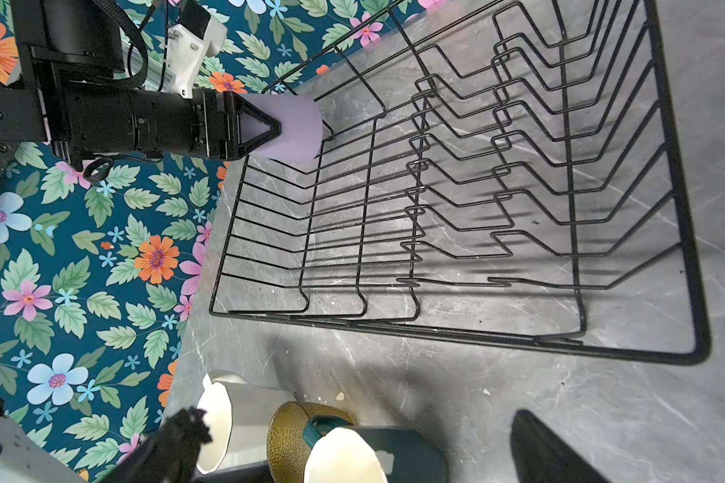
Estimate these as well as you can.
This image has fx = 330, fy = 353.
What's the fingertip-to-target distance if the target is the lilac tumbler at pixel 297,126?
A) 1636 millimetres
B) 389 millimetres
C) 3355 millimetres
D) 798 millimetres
B)
